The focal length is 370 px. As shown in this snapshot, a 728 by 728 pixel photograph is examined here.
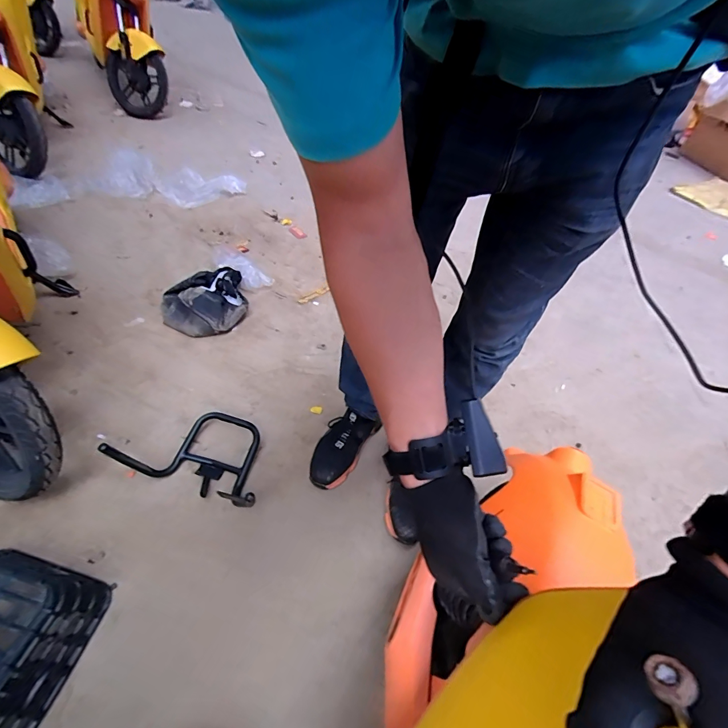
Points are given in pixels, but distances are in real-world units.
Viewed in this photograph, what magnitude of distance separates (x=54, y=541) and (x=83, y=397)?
0.38 meters

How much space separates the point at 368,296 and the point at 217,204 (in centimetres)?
172.9

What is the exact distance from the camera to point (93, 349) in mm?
1085

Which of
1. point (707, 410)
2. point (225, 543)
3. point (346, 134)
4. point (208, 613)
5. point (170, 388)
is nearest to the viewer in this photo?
point (346, 134)

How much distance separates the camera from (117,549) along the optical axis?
747 mm

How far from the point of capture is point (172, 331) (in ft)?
3.78

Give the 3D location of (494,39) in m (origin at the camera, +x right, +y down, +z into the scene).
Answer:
(0.124, -0.311, 0.363)

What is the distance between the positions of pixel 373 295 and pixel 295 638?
2.309 ft

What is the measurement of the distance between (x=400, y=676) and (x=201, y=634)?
43.1 cm

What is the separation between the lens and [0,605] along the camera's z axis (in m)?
0.57

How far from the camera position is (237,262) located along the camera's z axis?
1320 mm

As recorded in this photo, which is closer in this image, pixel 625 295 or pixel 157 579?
pixel 157 579

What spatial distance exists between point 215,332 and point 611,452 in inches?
47.52

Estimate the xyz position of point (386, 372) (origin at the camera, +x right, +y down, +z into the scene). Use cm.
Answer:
(1.8, 0.7, 31.1)

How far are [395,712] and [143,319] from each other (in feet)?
3.92

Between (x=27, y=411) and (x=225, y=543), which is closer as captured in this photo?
(x=27, y=411)

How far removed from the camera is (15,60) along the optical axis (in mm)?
1580

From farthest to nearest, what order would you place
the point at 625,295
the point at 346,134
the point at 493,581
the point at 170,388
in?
1. the point at 625,295
2. the point at 170,388
3. the point at 493,581
4. the point at 346,134

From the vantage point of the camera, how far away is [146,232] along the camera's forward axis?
150.3 centimetres

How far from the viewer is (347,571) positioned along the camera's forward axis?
0.76 meters

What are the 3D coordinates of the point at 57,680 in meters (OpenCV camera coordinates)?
(-0.513, 0.528, 0.591)

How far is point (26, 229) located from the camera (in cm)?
132.3

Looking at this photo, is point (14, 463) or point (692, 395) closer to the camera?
point (14, 463)
